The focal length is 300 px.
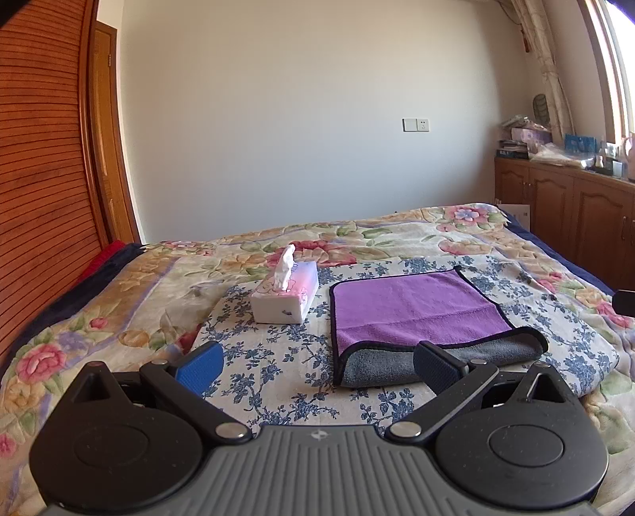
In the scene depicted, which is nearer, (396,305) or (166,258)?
(396,305)

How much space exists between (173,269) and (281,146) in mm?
1101

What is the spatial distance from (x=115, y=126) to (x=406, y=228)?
1.82 meters

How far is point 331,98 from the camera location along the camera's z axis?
1.48 metres

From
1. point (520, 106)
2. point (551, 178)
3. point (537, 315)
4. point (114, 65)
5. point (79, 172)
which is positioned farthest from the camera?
point (520, 106)

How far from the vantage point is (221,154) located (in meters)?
1.58

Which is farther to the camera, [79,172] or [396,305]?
[79,172]

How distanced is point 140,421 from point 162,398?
0.057 ft

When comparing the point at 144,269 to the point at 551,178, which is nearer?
the point at 144,269

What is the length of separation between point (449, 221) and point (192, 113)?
153.8 centimetres

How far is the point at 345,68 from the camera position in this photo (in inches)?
55.21

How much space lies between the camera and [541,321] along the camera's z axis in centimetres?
37.4

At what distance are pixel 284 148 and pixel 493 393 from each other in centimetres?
171.4

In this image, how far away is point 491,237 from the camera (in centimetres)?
81.4

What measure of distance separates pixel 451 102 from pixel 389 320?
1685 millimetres

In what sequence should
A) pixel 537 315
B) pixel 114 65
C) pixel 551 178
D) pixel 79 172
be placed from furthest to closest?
pixel 114 65
pixel 551 178
pixel 79 172
pixel 537 315

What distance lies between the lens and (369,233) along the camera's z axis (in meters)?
0.94

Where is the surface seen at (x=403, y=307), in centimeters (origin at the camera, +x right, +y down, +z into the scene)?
(13.7, 5.3, 47.5)

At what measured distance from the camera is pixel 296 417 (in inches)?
11.41

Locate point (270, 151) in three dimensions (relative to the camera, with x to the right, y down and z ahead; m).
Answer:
(-0.286, -0.715, 1.594)

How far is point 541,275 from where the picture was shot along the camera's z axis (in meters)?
0.55

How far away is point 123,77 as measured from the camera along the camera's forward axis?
1.30 meters

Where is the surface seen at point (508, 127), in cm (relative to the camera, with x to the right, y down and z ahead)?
(120.0, -93.9, 143.0)
